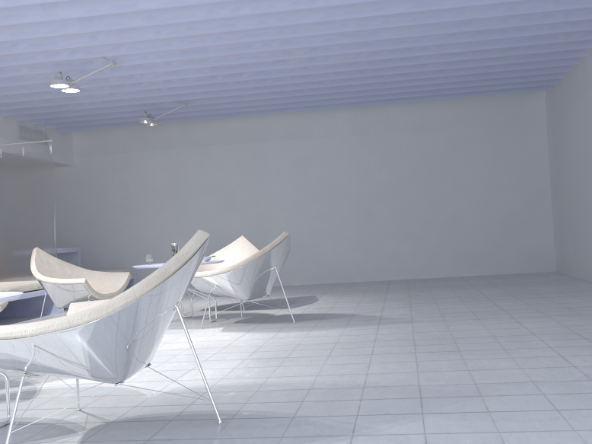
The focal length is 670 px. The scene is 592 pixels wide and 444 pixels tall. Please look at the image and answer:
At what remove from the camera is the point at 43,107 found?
8.55 m

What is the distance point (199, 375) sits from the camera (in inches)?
142

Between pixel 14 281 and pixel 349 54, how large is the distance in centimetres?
454

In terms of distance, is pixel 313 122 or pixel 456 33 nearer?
pixel 456 33

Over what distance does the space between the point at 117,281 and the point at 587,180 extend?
5177 mm

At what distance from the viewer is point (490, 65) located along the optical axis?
7.37 metres

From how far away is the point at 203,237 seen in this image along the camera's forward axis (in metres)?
2.62

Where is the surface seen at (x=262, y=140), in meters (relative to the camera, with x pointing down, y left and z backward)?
(-1.20, 0.49, -9.99)

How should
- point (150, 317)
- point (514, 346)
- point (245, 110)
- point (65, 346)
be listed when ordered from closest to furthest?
point (65, 346) < point (150, 317) < point (514, 346) < point (245, 110)

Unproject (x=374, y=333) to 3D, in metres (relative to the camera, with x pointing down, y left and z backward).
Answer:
(0.78, -0.55, -4.70)

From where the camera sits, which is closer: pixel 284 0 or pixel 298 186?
pixel 284 0

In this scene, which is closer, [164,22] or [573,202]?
[164,22]

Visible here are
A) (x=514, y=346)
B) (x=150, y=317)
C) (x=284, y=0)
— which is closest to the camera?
(x=150, y=317)

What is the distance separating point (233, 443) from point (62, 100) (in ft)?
22.0

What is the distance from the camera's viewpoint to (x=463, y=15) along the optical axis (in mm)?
5705

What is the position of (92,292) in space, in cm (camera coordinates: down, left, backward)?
(60, 173, -577)

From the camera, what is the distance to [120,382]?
97.7 inches

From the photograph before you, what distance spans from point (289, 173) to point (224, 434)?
7.61 metres

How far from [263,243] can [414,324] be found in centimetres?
515

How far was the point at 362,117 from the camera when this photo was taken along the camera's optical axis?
32.1 ft

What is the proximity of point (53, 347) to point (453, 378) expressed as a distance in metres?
1.79

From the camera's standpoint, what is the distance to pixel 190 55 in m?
6.44

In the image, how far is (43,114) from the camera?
892 centimetres
